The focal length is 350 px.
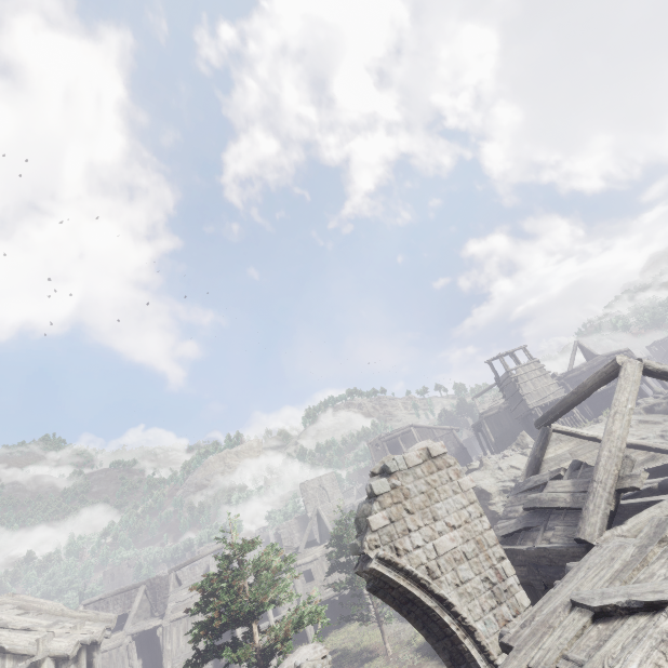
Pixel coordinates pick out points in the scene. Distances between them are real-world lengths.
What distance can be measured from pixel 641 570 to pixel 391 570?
155 inches

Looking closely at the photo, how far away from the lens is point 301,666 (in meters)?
5.43

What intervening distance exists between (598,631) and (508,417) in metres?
39.6

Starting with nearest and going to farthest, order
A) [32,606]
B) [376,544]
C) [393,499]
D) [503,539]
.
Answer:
[376,544] → [393,499] → [503,539] → [32,606]

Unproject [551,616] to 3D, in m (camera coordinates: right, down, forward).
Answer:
(3.41, 4.44, 5.43)

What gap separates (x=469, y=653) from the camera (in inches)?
249

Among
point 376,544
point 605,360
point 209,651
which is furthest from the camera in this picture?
point 605,360

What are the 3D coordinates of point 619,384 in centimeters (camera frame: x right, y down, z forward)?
(737, 132, 891)

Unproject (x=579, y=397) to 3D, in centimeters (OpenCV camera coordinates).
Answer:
(791, 207, 1111)

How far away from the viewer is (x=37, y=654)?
12.2 meters

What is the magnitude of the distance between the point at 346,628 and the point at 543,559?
83.4 ft

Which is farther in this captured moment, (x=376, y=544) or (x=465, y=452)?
(x=465, y=452)

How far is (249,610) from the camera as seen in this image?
11.2m

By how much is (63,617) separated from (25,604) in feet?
6.41

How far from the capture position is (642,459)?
497 inches

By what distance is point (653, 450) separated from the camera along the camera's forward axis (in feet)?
41.8

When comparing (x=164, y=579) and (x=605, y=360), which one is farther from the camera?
(x=164, y=579)

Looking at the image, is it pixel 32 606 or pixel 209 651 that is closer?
pixel 209 651

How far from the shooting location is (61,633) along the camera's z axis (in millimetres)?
13764

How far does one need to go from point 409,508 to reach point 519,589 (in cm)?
282

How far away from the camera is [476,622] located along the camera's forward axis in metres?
6.78

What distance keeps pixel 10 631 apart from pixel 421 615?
1637cm

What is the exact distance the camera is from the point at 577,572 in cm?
615
